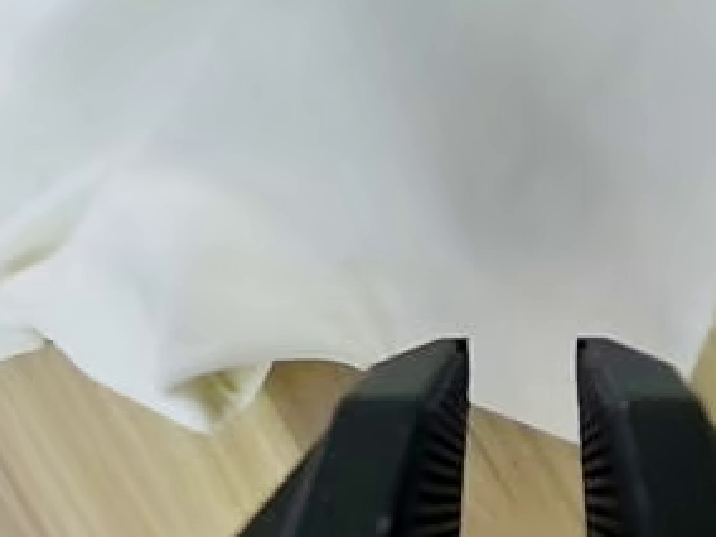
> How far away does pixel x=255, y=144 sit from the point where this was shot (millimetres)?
That's 141 mm.
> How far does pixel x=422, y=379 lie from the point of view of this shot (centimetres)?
The camera is 8.3 cm from pixel x=422, y=379.
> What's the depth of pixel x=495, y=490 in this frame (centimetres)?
Roughly 13.1 cm.
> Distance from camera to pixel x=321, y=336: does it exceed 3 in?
yes
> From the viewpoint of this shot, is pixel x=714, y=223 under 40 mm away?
no
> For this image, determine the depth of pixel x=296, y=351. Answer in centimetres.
Close to 14.9 cm.
